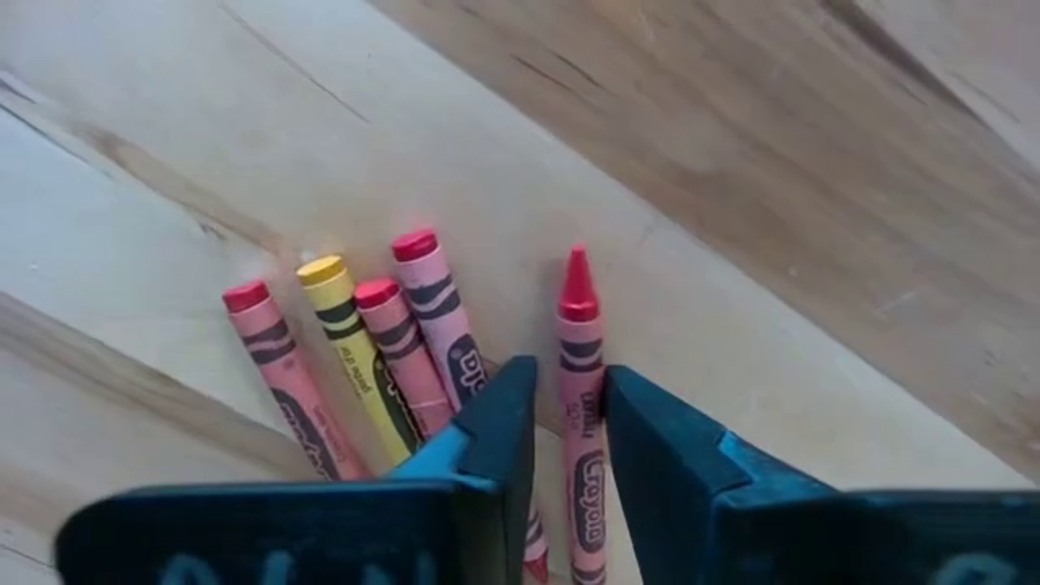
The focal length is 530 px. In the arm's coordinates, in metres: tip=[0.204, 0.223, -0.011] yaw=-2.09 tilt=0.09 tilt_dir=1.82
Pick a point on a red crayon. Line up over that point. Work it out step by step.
Red crayon: pixel (577, 327)
Going straight down, the gripper lands at: (580, 382)
Error right in the image ≈ -0.002 m
Error up in the image ≈ 0.015 m
Image right, in the arm's axes = (cos(yaw), sin(yaw)) = (cos(-2.09), sin(-2.09)) = (-0.496, -0.868)
Image up, in the arm's axes = (-sin(yaw), cos(yaw)) = (0.868, -0.496)
Move = error right · image right + error up · image up = -0.002 · (-0.496, -0.868) + 0.015 · (0.868, -0.496) = (0.014, -0.006) m
Target = tip + move = (0.204, 0.223) + (0.014, -0.006) = (0.218, 0.217) m
Length of the move = √(0.014² + (-0.006)²) = 0.015 m
Already lined up (within 0.02 m)? 0.015 < 0.02, so yes
